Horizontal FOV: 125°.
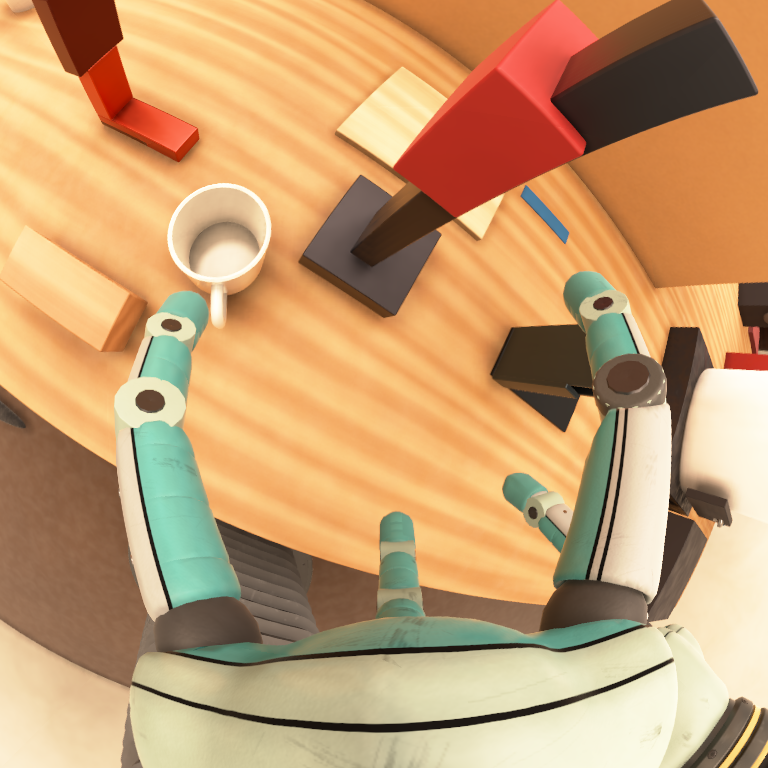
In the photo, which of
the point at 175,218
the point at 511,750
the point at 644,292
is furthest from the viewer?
the point at 644,292

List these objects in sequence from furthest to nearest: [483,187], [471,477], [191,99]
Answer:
[471,477], [191,99], [483,187]

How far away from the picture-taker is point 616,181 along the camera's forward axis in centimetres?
48.1

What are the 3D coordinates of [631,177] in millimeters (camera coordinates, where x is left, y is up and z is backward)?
(-447, 373, -450)

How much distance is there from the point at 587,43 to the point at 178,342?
0.840ft

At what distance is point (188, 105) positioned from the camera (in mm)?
288

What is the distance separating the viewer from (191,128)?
0.277m

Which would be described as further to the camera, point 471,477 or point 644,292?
point 644,292

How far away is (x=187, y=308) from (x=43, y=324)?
35.6 centimetres

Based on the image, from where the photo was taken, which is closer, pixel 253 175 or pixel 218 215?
pixel 218 215

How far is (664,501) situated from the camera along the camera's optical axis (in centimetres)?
4.7

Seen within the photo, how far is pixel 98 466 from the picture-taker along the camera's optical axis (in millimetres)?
869

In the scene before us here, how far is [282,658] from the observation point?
27 mm

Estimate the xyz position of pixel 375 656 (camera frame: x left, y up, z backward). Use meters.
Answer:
(0.001, -0.022, -0.023)

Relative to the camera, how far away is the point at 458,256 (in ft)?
1.447

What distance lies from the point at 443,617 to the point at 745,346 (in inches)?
89.86

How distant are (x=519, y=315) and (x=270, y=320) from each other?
347 mm

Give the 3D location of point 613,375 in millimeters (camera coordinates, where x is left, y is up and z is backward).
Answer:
(-51, 2, -68)

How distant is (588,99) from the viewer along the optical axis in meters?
0.087

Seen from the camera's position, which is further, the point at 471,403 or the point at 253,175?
the point at 471,403

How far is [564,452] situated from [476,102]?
0.578 m

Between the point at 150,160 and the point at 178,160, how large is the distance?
0.038 meters

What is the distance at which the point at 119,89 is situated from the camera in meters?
0.208
